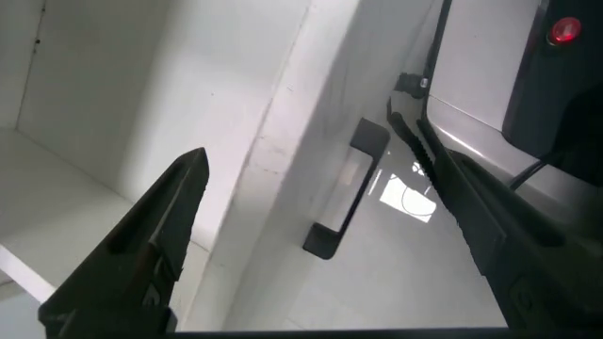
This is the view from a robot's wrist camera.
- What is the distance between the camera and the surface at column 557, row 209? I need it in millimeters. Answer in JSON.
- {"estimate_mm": 353}
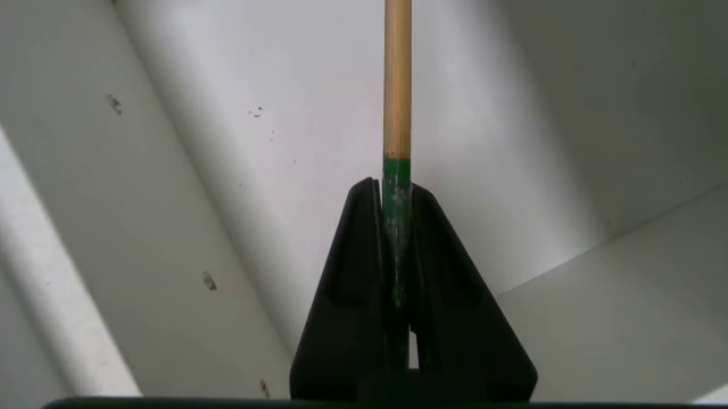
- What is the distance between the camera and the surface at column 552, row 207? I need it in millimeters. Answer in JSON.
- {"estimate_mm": 260}
